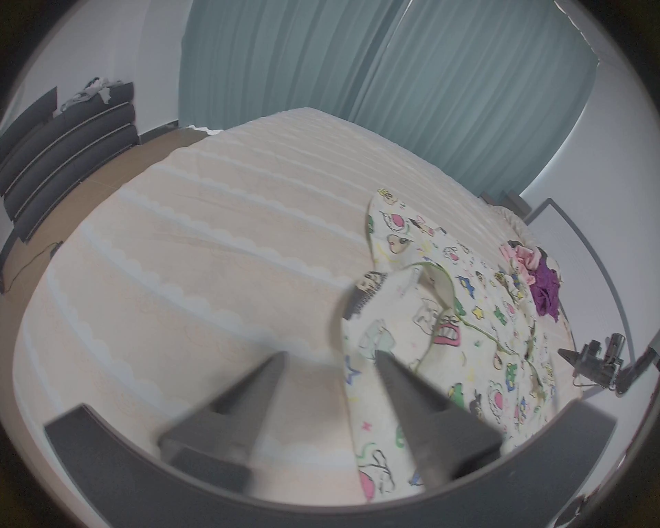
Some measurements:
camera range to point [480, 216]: 64.1 centimeters.
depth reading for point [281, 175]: 27.3 centimeters.
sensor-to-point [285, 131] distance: 42.9 centimeters.
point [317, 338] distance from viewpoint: 14.4 centimeters.
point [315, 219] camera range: 23.1 centimeters.
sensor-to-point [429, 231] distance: 31.0 centimeters.
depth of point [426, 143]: 110.9 centimeters.
